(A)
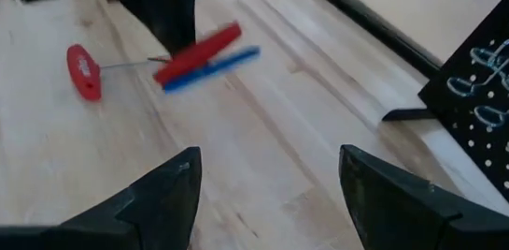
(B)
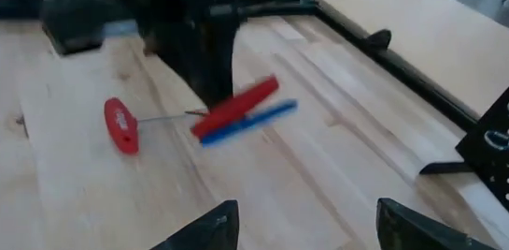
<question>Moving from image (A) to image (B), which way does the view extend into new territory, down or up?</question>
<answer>up</answer>
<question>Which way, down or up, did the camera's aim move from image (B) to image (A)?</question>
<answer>down</answer>
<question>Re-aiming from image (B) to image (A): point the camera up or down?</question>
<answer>down</answer>
